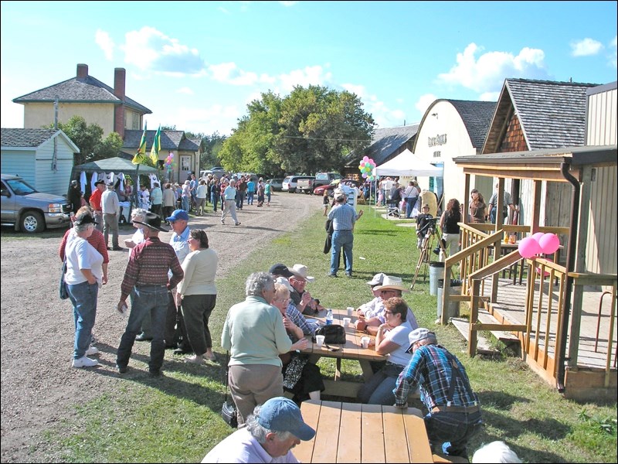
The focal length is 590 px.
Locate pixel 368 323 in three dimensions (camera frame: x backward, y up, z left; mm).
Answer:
(-6238, -974, -629)

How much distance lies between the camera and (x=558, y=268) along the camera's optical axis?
18.9ft

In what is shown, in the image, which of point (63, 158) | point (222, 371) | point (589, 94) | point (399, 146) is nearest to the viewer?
point (222, 371)

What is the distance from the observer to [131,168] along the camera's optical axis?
2105 centimetres

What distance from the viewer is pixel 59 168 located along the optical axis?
21547 millimetres

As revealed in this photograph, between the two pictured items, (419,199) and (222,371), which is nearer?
(222,371)

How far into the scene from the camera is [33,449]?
4504 mm

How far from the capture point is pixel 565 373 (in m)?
5.49

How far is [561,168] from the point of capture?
17.6ft

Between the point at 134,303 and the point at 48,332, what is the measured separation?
2293 mm

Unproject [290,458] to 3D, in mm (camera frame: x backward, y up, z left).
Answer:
(-3387, -1306, 105)

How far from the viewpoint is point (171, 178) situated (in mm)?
46938

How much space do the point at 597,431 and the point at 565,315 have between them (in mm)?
1328

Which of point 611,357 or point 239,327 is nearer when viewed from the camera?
point 239,327

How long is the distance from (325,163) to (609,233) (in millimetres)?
51374

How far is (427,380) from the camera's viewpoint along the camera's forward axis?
4430mm

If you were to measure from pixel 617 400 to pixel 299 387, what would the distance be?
2706mm

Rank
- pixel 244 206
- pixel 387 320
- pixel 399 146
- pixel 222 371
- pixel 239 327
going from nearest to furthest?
pixel 239 327
pixel 387 320
pixel 222 371
pixel 244 206
pixel 399 146

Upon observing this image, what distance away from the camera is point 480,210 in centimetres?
1312

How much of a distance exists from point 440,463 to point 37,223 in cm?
1547

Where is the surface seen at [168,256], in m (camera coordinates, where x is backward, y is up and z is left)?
(-6.08, -0.25, 1.46)

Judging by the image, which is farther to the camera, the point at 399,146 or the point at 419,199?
the point at 399,146

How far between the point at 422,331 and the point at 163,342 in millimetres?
2833
